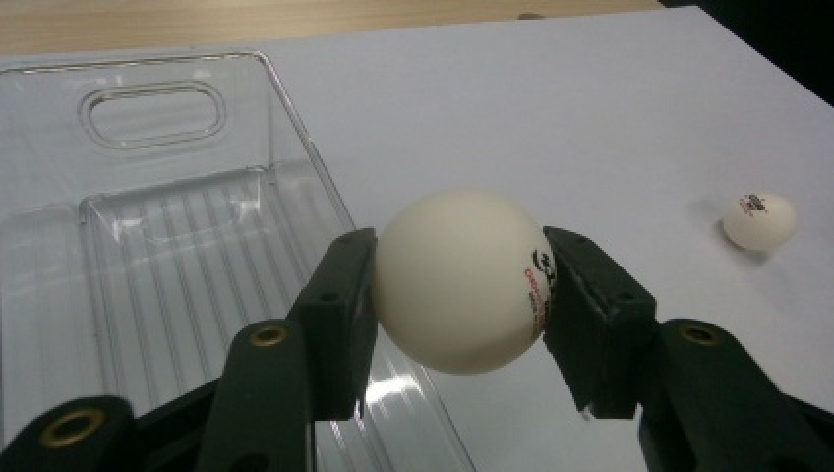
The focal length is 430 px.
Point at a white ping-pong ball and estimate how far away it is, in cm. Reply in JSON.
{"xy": [760, 221], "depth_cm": 27.5}
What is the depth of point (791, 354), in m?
0.257
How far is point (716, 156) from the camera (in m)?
0.360
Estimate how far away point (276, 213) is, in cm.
23.1
